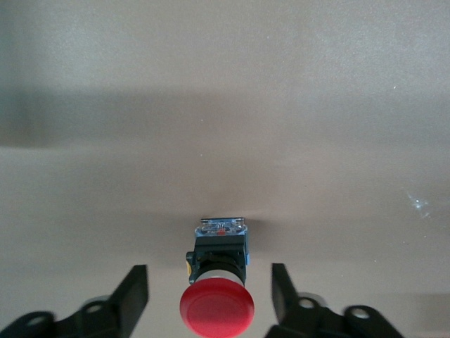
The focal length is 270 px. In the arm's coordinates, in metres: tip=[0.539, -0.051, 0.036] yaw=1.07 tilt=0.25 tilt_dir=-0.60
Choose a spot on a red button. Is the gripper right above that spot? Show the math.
Red button: at (217, 309)
Where the gripper would land: (210, 275)
Error right in the image ≈ 0.006 m
Error up in the image ≈ 0.000 m
Image right, in the arm's axes = (cos(yaw), sin(yaw)) = (cos(1.07), sin(1.07)) = (0.480, 0.877)
Image up, in the arm's axes = (-sin(yaw), cos(yaw)) = (-0.877, 0.480)
Move = error right · image right + error up · image up = 0.006 · (0.480, 0.877) + 0.000 · (-0.877, 0.480) = (0.003, 0.005) m
Goal = tip + move = (0.539, -0.051) + (0.003, 0.005) = (0.542, -0.046) m
Distance to move = √(0.003² + 0.005²) = 0.006 m
Lined up (within 0.02 m)? 0.006 < 0.02, so yes
